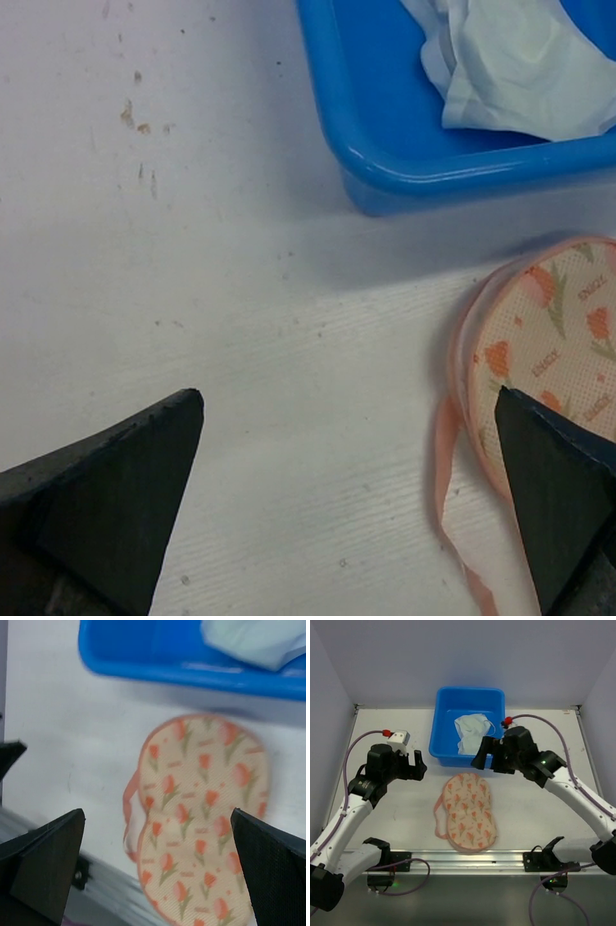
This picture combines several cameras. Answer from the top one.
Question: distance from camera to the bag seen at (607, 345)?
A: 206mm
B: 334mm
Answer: B

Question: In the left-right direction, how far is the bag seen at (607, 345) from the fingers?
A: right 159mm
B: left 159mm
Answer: A

